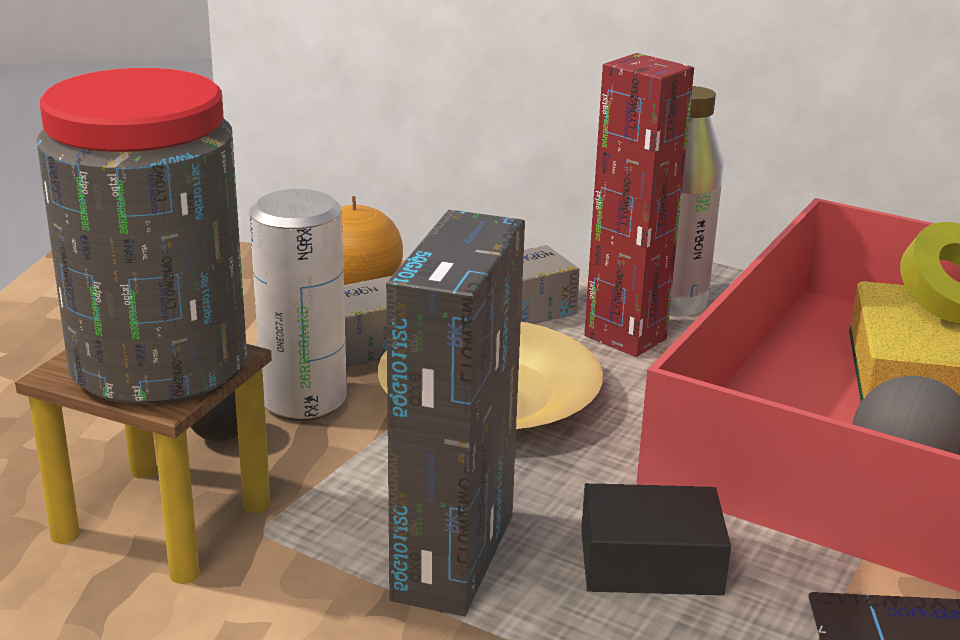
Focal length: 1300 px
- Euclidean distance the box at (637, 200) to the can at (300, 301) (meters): 0.228
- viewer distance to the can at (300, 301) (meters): 0.754
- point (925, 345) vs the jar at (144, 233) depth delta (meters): 0.234
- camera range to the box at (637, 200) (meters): 0.831
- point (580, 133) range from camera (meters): 1.254
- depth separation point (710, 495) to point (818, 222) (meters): 0.263
